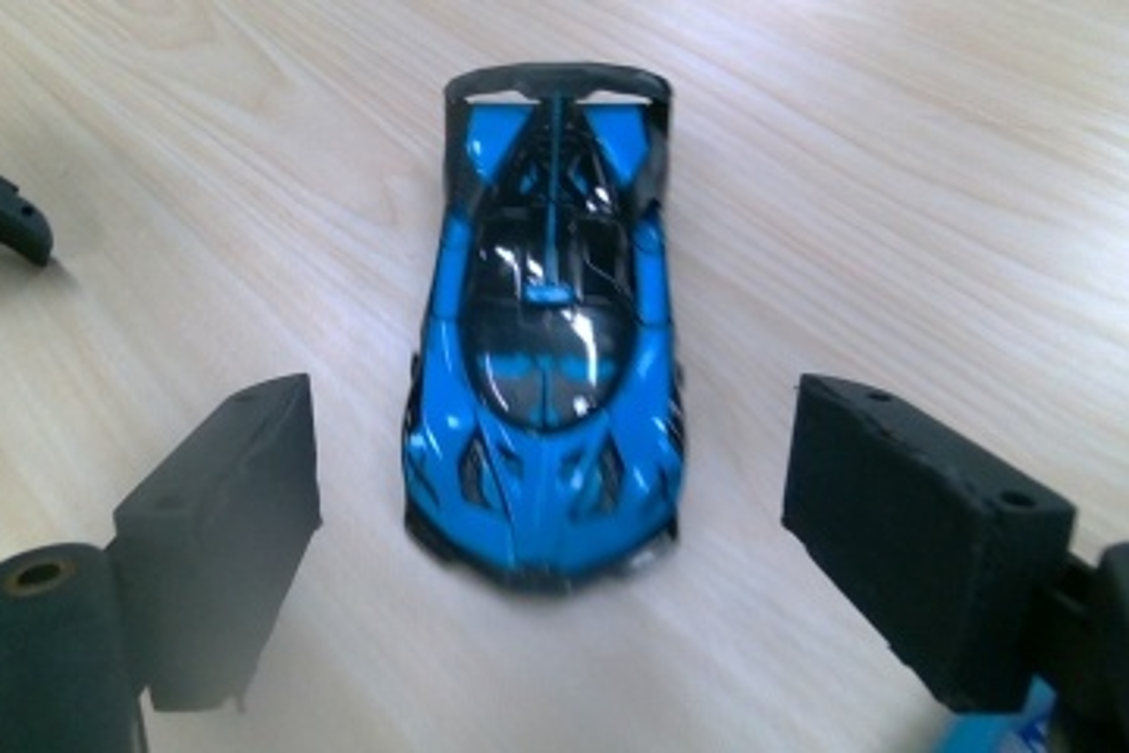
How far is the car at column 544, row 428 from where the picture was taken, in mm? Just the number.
159
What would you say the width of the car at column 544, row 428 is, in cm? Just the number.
6
